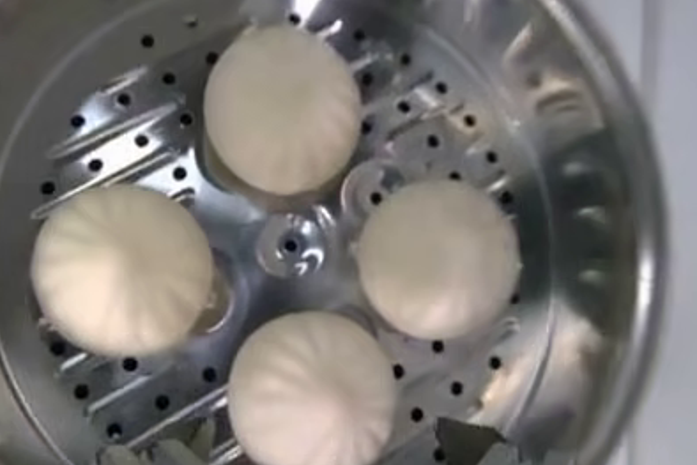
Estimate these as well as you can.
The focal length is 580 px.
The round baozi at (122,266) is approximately 0.07 metres in width.
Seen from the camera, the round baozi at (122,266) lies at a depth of 0.23 metres.
